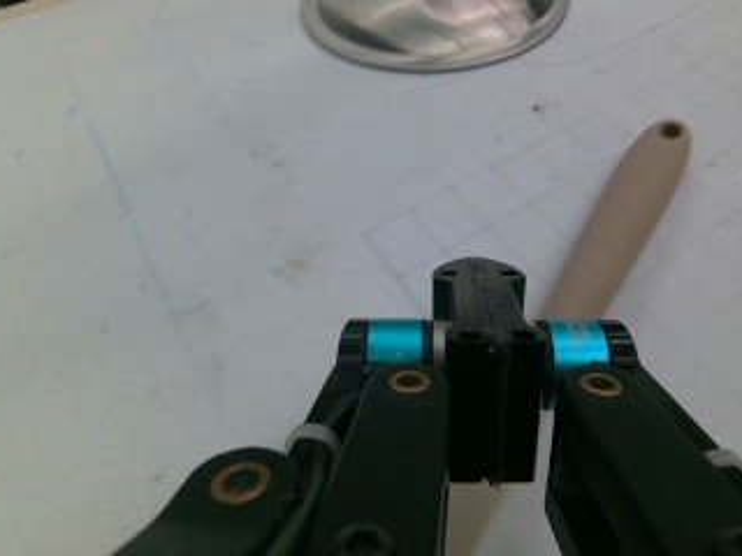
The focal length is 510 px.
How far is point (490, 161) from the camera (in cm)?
20.6
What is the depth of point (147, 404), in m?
0.15
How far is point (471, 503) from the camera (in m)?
0.13
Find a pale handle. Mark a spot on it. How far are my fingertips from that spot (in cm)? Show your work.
Where the fingertips would meet: pixel (467, 311), depth ≈ 11.4 cm
Pale handle: pixel (643, 179), depth ≈ 18.1 cm
Ahead = object depth - fingertip depth = 18.1 - 11.4 = 6.7 cm
Right of the fingertips ≈ 7.0 cm
Down from the fingertips ≈ -4.3 cm
Straight-line distance = √(ahead² + right² + down²) = √(6.7² + 7.0² + (-4.3)²) = 10.6 cm
